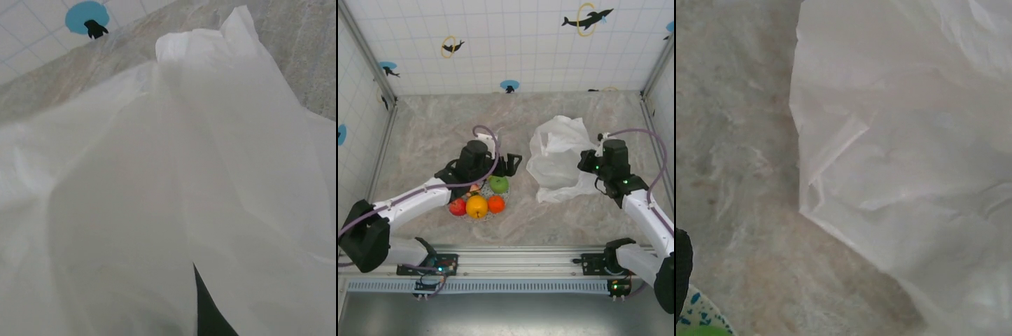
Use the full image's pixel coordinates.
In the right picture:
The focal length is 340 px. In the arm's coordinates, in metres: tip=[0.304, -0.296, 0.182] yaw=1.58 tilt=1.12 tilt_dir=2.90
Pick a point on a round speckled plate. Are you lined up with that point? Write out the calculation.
Round speckled plate: at (705, 310)
Where the gripper would land if it went straight down: (733, 306)
Offset right in the picture ~ -0.018 m
Offset up in the picture ~ -0.004 m
Picture right, in the arm's axes = (cos(yaw), sin(yaw)) = (cos(1.58), sin(1.58)) = (-0.009, 1.000)
Picture up, in the arm's axes = (-sin(yaw), cos(yaw)) = (-1.000, -0.009)
Move = offset right * picture right + offset up * picture up = -0.018 * (-0.009, 1.000) + (-0.004) * (-1.000, -0.009) = (0.004, -0.018) m
Target = tip + move = (0.304, -0.296) + (0.004, -0.018) = (0.308, -0.314) m
Distance to move = sqrt(0.004**2 + (-0.018)**2) = 0.018 m
Lined up (within 0.02 m)? 0.018 < 0.02, so yes
